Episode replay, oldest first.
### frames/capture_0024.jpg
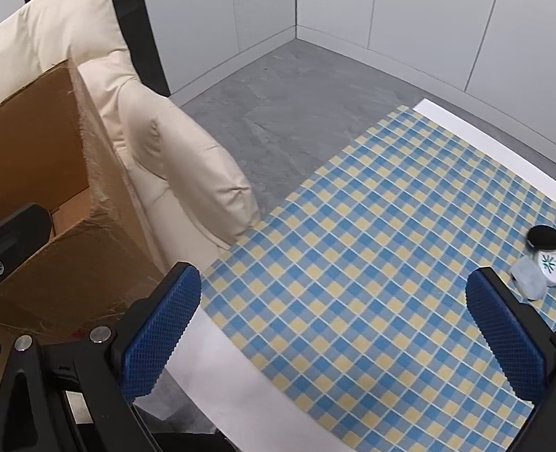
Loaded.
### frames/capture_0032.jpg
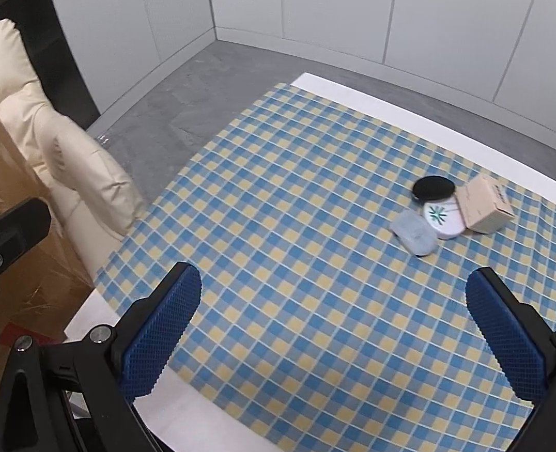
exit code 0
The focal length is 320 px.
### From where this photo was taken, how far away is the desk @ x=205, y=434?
257 mm

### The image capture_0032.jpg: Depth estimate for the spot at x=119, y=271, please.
346 mm

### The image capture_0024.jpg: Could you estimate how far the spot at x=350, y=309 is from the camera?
311 mm

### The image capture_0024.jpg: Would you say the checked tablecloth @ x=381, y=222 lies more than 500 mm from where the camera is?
nope

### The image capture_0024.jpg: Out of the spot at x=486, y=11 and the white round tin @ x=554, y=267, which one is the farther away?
the spot at x=486, y=11

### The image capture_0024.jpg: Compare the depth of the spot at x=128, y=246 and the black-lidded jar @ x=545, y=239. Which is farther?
the black-lidded jar @ x=545, y=239

